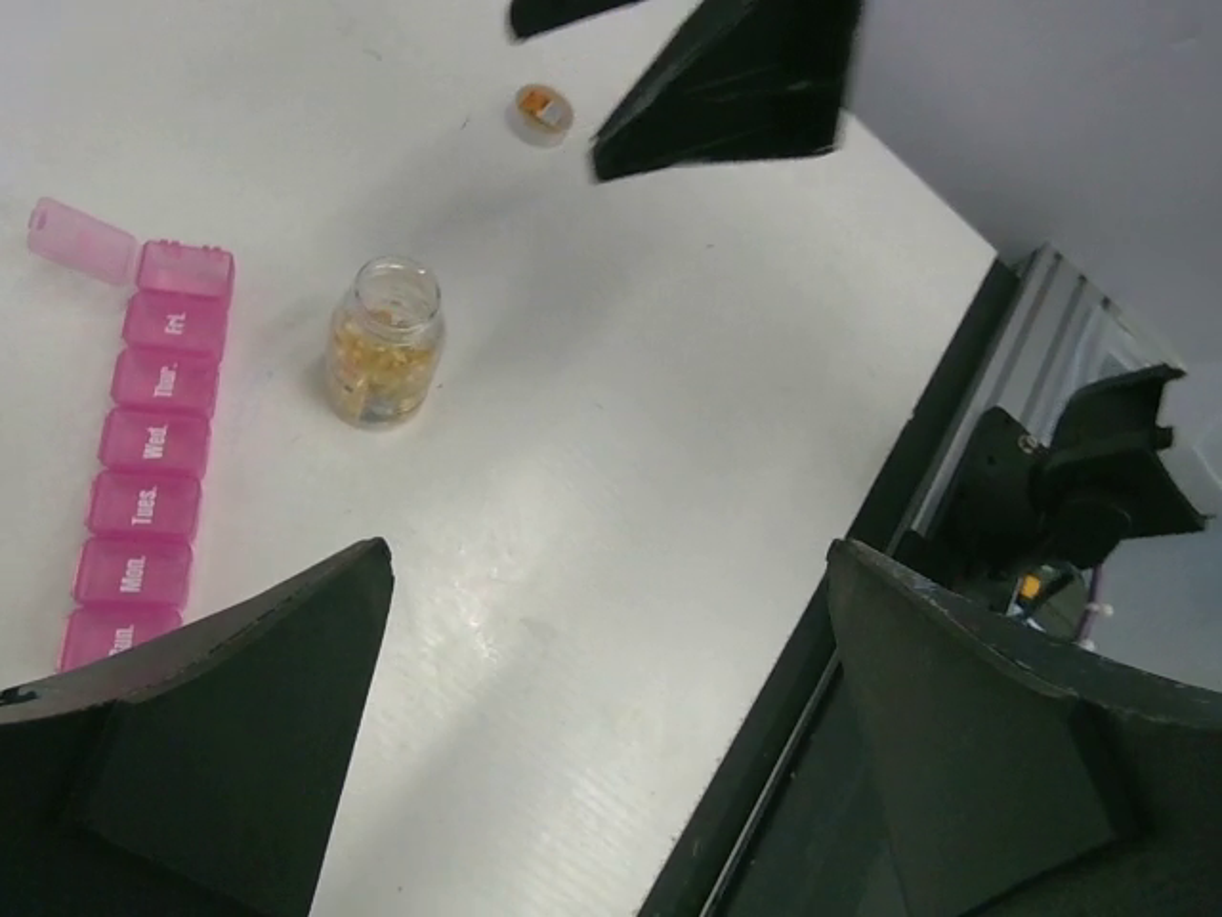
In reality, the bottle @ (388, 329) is 1.8 inches wide.
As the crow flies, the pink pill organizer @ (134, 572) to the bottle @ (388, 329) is 5.5 inches.
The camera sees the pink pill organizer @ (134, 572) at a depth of 11.7 inches.
